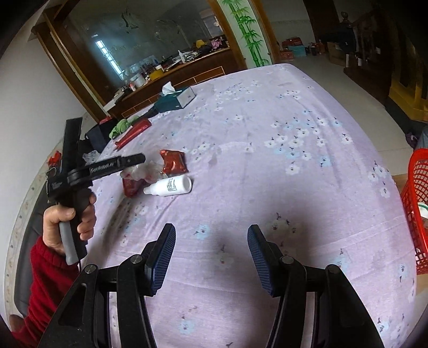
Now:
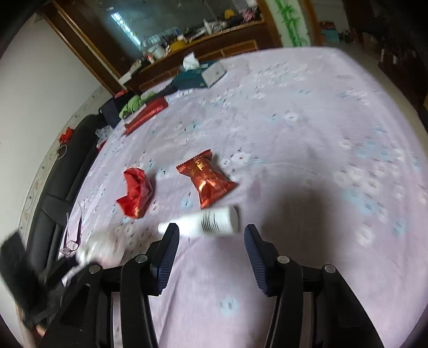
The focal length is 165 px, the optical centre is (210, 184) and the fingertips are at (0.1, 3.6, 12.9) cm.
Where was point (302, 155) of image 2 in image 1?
[243, 137]
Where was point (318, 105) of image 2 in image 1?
[260, 107]
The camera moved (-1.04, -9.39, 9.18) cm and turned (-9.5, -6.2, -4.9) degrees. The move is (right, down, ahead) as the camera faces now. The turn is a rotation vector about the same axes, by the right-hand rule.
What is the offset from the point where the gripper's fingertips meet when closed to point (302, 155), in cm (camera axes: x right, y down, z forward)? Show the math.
Match in image 1: (243, 137)
Lens distortion: large, but it mostly cancels out here
Corrected for the turn = (243, 137) rotated by (9.5, 6.2, 4.9) degrees = (270, 108)
Shift in y = 108 - 155 = -47 px
Pixels from centre = 108 - 184 = -76 px
Depth = (focal length · move down - pixels from centre · move ahead) / shift = (165 · (-9.39) - (-76) · 9.18) / (-47) = (-1549.35 - (-697.68)) / (-47) = -851.67 / (-47) = 18.1 cm
Right of the camera ≈ 11.5 cm
Down from the camera ≈ -3.6 cm
Offset = (right, down, depth) - fingertips = (11.5, -3.6, 18.1) - (0.1, 3.6, 12.9) = (11.4, -7.2, 5.2) cm
Between the fingers? no
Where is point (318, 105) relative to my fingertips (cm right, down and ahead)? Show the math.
Match in image 1: (260, 107)
Lens distortion: too large to triangulate
Estimated depth ≈ 20.7 cm
Right of the camera ≈ 17.8 cm
Down from the camera ≈ -13.1 cm
Offset = (right, down, depth) - fingertips = (17.8, -13.1, 20.7) - (0.1, 3.6, 12.9) = (17.7, -16.7, 7.8) cm
Between the fingers? no
